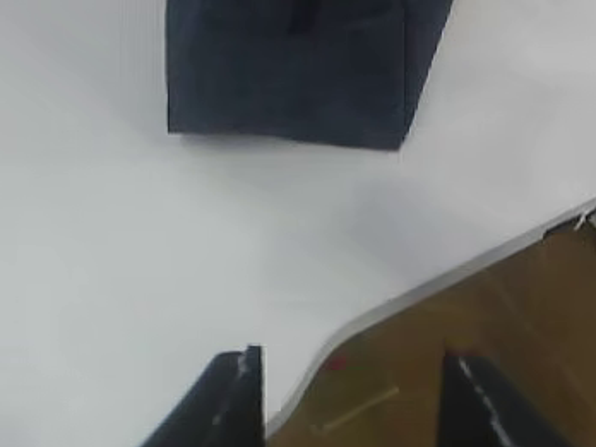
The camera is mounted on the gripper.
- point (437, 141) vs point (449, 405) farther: Point (437, 141)
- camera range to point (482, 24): 49 centimeters
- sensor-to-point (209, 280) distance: 40 centimeters
